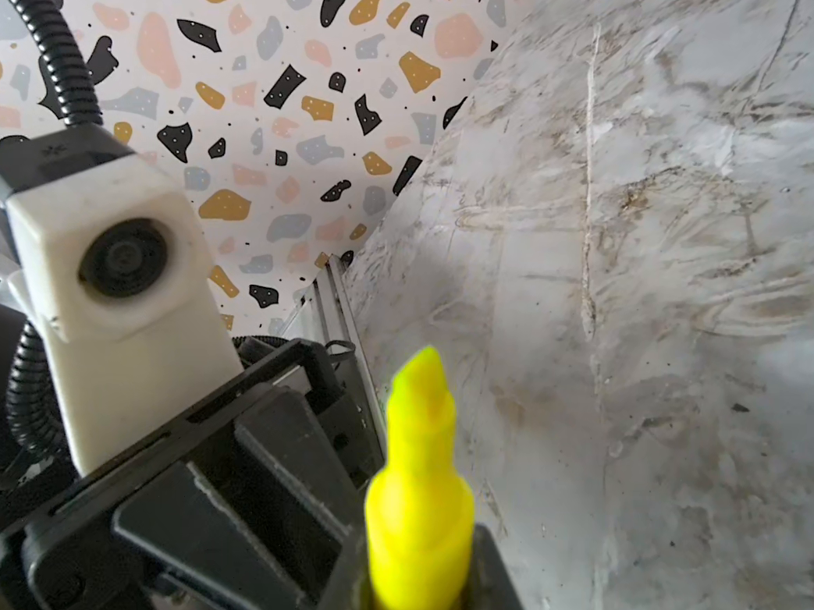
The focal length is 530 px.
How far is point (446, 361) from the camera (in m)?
0.410
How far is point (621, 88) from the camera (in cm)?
40.3
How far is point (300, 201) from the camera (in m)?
0.690
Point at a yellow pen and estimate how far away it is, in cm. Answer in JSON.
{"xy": [422, 510], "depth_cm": 6.5}
